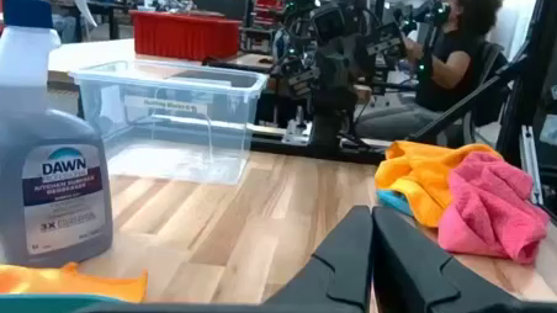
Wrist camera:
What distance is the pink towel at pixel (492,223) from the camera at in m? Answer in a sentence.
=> The depth is 0.500 metres.
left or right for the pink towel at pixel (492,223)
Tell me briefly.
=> From what I can see, right.
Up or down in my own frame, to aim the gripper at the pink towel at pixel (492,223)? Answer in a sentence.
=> The gripper should go down.
